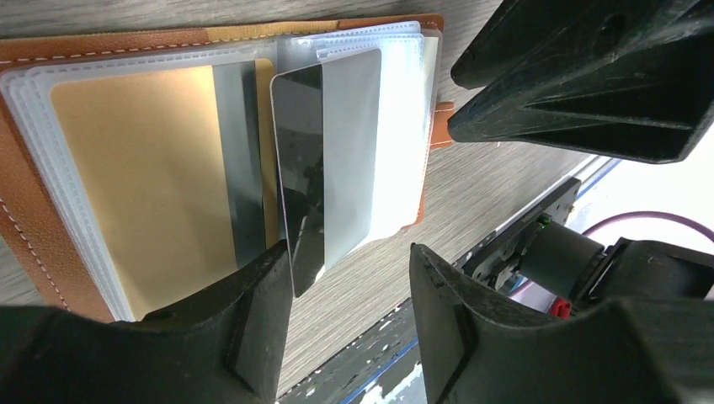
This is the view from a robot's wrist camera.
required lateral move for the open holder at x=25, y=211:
left
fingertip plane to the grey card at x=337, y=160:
24 mm
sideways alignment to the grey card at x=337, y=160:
5 mm to the left
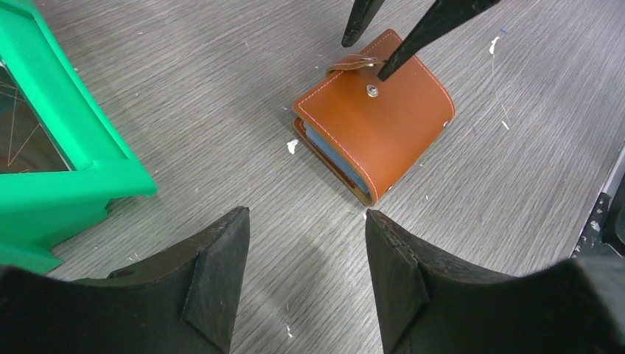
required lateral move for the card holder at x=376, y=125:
right
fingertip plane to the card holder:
70 mm
